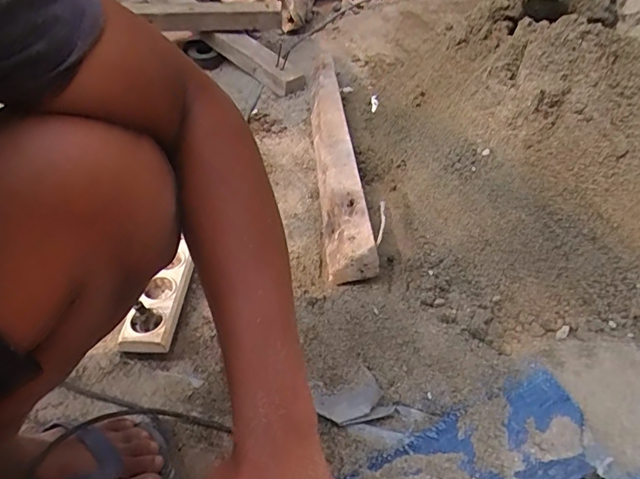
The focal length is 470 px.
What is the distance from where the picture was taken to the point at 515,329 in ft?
1.871

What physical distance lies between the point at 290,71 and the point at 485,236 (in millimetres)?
659

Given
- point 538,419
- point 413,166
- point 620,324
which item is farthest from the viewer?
point 413,166

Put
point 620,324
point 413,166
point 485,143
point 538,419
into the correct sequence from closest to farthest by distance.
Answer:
1. point 538,419
2. point 620,324
3. point 485,143
4. point 413,166

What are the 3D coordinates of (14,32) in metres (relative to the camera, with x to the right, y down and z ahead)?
(-0.139, -0.094, 0.212)

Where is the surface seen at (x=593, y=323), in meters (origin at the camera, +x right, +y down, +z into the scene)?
(0.326, 0.100, 0.556)

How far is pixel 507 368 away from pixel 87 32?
20.35 inches

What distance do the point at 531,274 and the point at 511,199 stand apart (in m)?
0.099

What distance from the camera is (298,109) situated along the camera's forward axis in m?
1.013

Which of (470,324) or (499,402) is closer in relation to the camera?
(499,402)

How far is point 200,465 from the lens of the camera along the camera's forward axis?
478mm

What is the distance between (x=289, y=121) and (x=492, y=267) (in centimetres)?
54.0

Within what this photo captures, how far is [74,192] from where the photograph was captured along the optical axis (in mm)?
242

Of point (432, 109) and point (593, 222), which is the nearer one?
point (593, 222)

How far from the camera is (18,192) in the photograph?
0.235 metres

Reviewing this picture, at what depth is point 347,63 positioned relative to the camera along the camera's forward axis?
1.129 m

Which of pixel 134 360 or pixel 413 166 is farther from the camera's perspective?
pixel 413 166

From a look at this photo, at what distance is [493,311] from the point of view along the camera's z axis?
58.6 cm

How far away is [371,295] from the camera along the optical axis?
0.619 meters

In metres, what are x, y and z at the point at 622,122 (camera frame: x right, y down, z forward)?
(0.375, -0.146, 0.579)

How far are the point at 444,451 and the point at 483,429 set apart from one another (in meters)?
0.047

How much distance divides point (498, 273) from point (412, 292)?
112 millimetres

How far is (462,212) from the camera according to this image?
636 millimetres
